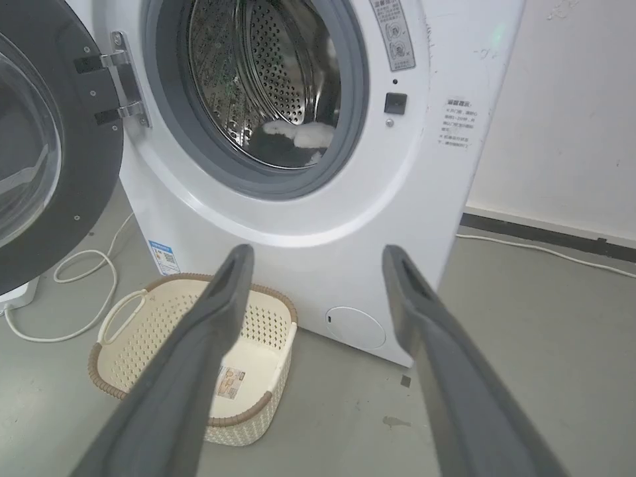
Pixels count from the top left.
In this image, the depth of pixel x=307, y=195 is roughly 0.491 m.
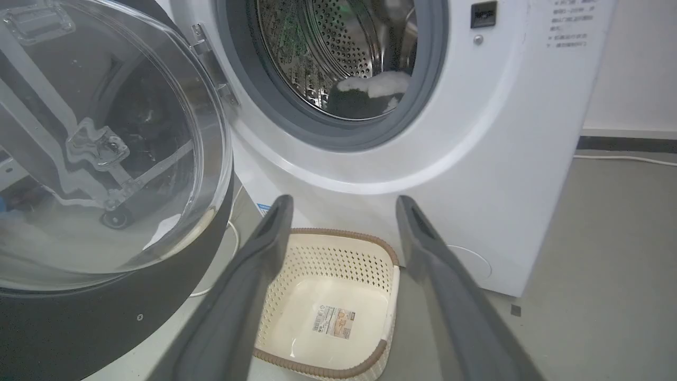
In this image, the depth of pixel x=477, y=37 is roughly 0.255 m.
